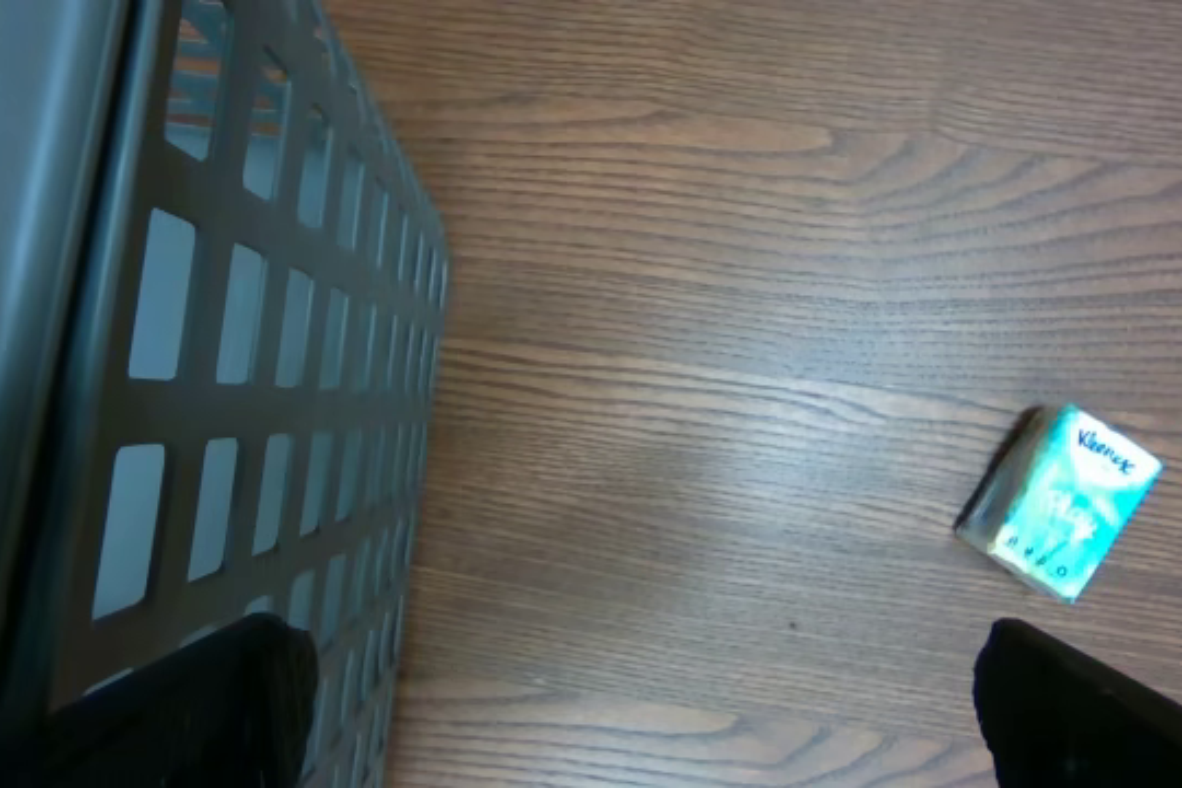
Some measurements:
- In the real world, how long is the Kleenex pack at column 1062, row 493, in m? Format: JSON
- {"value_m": 0.075}
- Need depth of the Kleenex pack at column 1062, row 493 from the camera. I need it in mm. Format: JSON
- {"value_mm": 306}
